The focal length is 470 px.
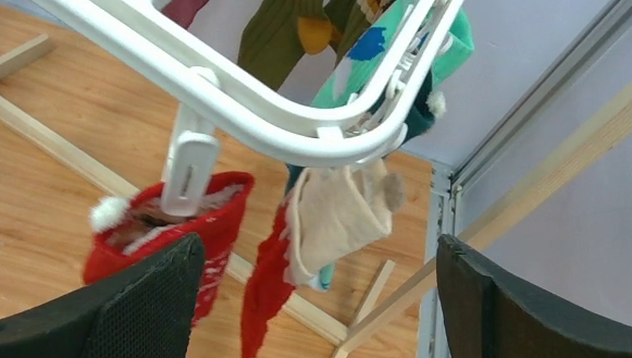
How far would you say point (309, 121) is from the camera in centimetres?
15.3

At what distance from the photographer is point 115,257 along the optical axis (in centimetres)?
17.2

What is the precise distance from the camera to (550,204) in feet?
1.895

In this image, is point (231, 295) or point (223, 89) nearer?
point (223, 89)

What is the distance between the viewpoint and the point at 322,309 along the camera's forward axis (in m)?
0.604

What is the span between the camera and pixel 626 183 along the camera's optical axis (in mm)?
466

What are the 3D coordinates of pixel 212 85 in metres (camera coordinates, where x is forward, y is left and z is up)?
(0.139, 0.030, 0.027)

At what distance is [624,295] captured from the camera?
421mm

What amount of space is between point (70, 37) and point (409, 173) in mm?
575

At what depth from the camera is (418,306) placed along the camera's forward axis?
2.119 ft

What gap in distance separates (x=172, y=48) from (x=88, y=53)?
26.76 inches

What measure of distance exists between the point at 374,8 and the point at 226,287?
0.373 metres

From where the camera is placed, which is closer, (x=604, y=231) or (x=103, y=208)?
(x=103, y=208)

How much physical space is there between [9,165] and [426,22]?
584 mm

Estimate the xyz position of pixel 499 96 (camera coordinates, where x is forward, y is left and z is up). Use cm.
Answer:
(69.4, -27.9, 12.5)

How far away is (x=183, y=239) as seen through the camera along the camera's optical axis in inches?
5.36

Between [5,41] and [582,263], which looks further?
[5,41]

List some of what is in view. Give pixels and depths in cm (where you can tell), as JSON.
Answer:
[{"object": "red sock", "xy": [171, 235]}, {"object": "beige sock", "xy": [344, 214]}, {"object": "white hanger", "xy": [209, 70]}, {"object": "white clip", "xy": [186, 161], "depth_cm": 16.6}]
